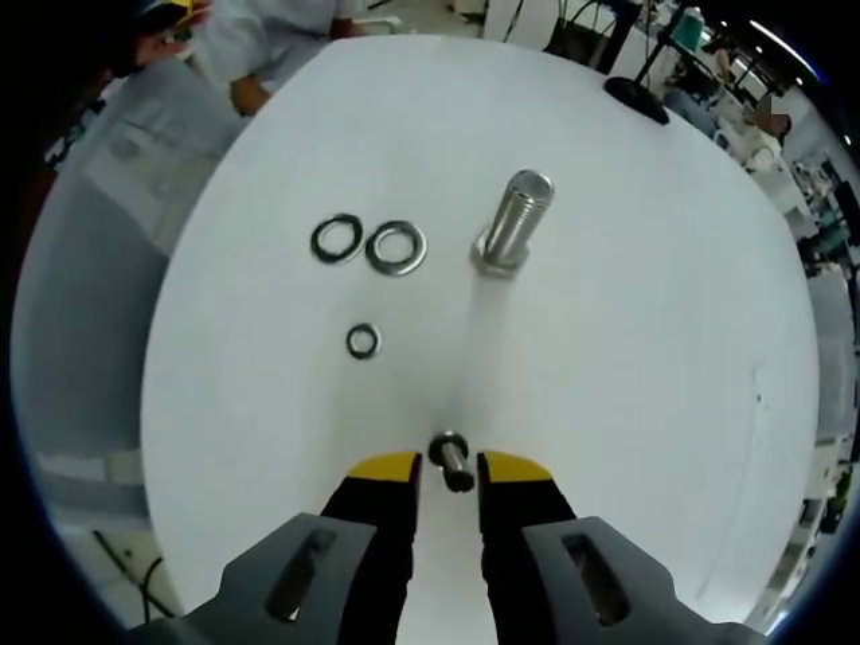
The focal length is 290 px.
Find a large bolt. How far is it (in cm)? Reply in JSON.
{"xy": [511, 222], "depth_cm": 11.5}
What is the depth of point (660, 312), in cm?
15.8
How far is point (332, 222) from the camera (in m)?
0.162
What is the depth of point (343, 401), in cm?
13.9
